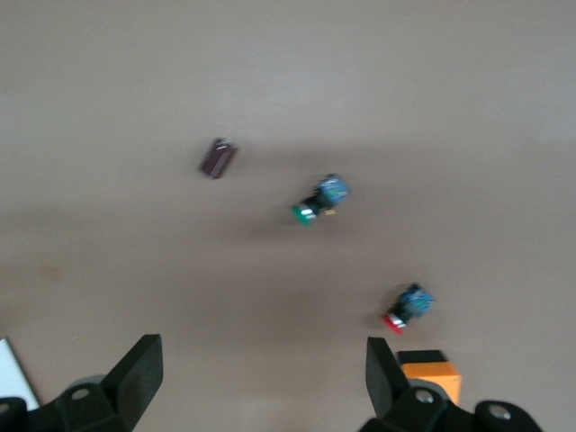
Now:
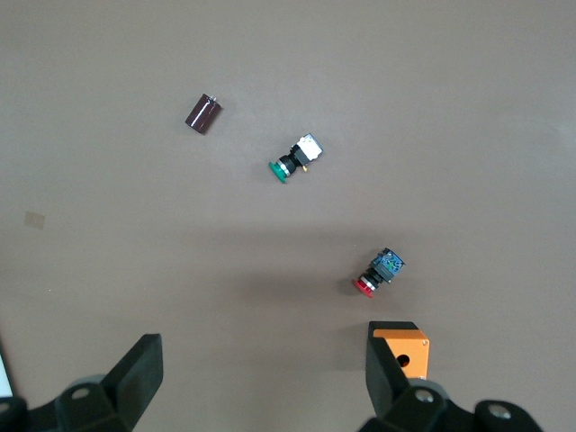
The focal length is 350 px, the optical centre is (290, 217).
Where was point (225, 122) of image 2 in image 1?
[241, 166]
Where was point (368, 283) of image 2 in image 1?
[397, 320]
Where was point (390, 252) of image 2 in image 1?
[420, 290]
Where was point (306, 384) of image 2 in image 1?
[335, 410]
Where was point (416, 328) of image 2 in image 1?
[446, 358]
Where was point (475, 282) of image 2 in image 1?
[505, 310]
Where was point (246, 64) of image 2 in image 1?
[259, 100]
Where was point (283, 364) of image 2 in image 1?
[312, 394]
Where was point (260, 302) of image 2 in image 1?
[287, 340]
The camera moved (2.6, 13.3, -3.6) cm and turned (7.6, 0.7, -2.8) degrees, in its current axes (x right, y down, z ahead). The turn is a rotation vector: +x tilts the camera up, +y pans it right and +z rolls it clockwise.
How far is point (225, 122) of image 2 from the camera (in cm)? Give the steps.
Match in image 1: (241, 166)
Lens distortion: small
Without the rotation = (241, 166) rotated by (-7.6, -0.7, 2.8) degrees = (239, 210)
Parallax in y = 210 - 122 = 88 px
Pixels from centre = 210 - 217 = -7 px
Depth = (focal length × move down - pixels from centre × move ahead) / parallax = (350 × 13.3 - (-7) × (-3.6)) / 88 = (4655 - 25.2) / 88 = 4629.8 / 88 = 52.6 cm
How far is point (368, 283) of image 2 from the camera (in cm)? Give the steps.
Match in image 1: (397, 320)
Lens distortion: small
Without the rotation = (397, 320) rotated by (-7.6, -0.7, 2.8) degrees = (391, 378)
Parallax in y = 378 - 283 = 95 px
Pixels from centre = 378 - 217 = 161 px
Depth = (focal length × move down - pixels from centre × move ahead) / parallax = (350 × 13.3 - 161 × (-3.6)) / 95 = (4655 - (-579.6)) / 95 = 5234.6 / 95 = 55.1 cm
